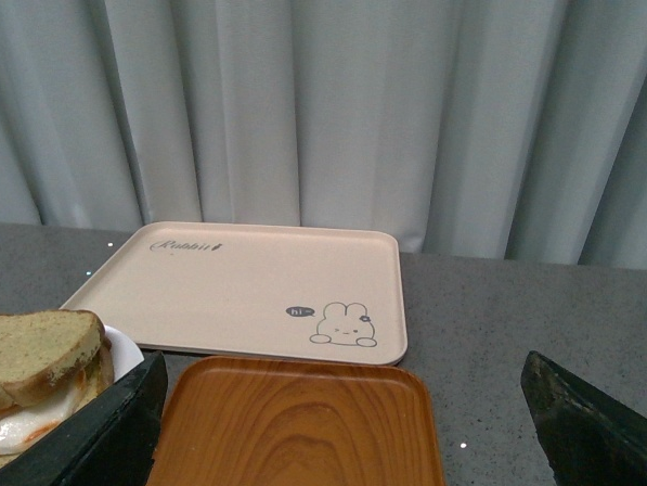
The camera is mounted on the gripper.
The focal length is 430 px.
**Question:** Please state the horizontal and vertical adjustment that aligns the gripper's axis with the orange wooden tray at pixel (268, 438). (Unit: mm)
**Answer:** Lining up the fingers on the orange wooden tray at pixel (268, 438) means moving them 35mm to the left and 221mm down.

**Question:** What's the z-distance of the beige rabbit-printed tray at pixel (311, 293) from the camera? (Unit: mm)
**Answer:** The z-distance from the camera to the beige rabbit-printed tray at pixel (311, 293) is 510mm.

**Question:** How far must the jaws travel forward to reach the level of the orange wooden tray at pixel (268, 438)? (Unit: mm)
**Answer:** The orange wooden tray at pixel (268, 438) lies ahead of the gripper tips, along the gripper axis, by 151mm.

